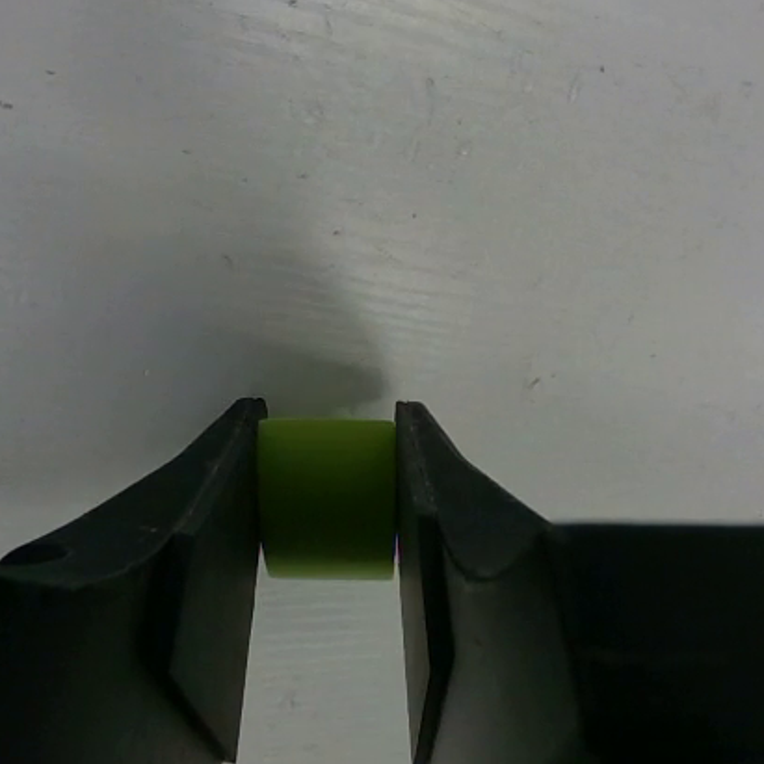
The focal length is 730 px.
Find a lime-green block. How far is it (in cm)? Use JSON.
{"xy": [328, 497], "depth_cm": 12.6}
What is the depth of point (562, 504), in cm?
18.9
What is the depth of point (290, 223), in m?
0.14
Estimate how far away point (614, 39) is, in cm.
14.1
